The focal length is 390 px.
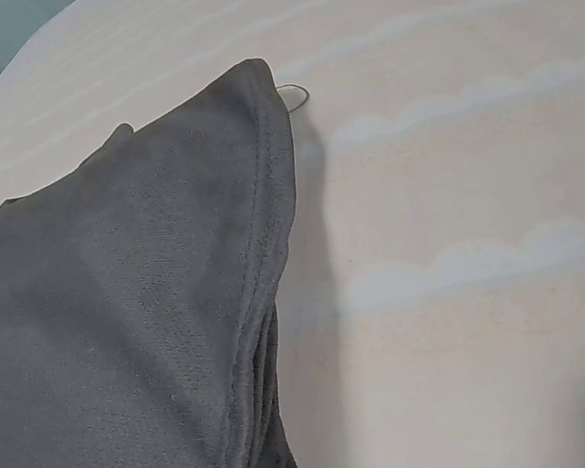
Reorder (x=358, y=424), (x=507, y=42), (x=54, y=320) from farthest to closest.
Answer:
(x=507, y=42), (x=54, y=320), (x=358, y=424)

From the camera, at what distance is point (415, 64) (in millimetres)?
186

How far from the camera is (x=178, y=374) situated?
0.386ft

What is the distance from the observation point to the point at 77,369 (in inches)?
5.22

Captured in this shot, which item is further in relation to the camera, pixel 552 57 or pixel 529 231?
pixel 552 57

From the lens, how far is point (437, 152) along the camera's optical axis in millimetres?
151

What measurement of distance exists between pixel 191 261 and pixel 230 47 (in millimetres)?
203

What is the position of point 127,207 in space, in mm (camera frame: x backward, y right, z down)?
(-171, -75, -14)

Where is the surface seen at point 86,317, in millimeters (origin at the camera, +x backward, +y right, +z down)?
(-145, -84, 33)

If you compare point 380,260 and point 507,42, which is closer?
point 380,260

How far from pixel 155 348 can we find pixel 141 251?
4.5 cm

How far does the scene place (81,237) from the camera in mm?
172

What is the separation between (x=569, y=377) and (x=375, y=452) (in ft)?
0.181

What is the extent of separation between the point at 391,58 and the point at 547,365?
0.160 meters

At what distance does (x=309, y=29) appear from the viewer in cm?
24.9

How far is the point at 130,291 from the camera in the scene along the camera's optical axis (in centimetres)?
14.3

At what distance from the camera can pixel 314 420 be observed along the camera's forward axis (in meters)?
0.108

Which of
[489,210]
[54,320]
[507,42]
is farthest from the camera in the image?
[507,42]

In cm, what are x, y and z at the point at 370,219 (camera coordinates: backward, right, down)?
(-14.4, 2.8, -0.6)

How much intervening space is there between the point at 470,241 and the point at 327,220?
52 millimetres

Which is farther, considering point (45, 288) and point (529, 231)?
point (45, 288)

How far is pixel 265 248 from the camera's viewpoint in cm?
13.1

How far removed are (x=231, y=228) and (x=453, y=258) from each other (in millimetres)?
77
